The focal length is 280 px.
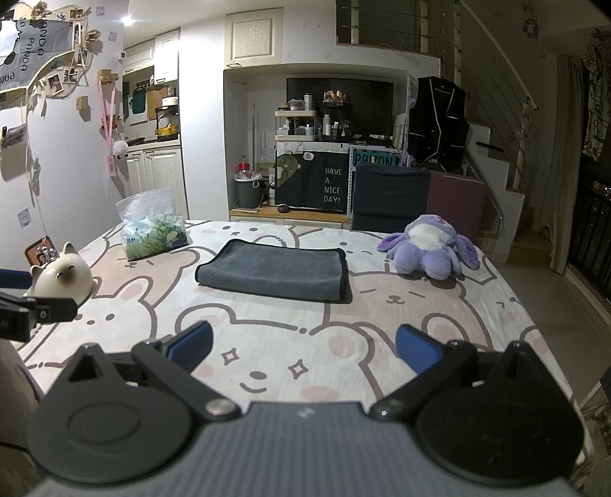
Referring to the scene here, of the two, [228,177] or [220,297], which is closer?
[220,297]

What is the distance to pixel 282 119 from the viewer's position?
210.3 centimetres

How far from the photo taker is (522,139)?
5.473 ft

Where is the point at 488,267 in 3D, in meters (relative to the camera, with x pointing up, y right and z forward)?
(-0.022, 0.472, 0.621)

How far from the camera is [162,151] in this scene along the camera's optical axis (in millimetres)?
2237

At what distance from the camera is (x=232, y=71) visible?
1.881 meters

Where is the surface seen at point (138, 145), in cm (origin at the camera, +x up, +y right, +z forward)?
(108.8, -160.2, 223.3)

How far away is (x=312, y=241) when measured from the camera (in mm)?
735

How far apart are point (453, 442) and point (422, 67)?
88.84 inches

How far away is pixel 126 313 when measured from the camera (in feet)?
1.495

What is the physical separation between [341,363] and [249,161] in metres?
2.533

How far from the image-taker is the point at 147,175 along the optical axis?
2.366 meters

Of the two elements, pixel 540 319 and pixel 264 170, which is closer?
pixel 540 319

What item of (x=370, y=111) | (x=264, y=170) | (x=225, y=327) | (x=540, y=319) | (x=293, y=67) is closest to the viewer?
(x=225, y=327)

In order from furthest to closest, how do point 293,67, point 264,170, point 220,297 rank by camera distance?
point 264,170, point 293,67, point 220,297

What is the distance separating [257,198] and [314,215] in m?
0.530

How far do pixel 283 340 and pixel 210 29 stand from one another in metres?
2.420

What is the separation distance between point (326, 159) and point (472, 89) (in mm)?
1339

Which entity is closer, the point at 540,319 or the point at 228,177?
the point at 540,319

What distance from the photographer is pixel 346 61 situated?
167.2cm

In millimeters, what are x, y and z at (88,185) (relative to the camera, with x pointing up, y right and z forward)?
(320, -945, 939)

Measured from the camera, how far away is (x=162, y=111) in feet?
7.187

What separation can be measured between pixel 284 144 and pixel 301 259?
1807 millimetres
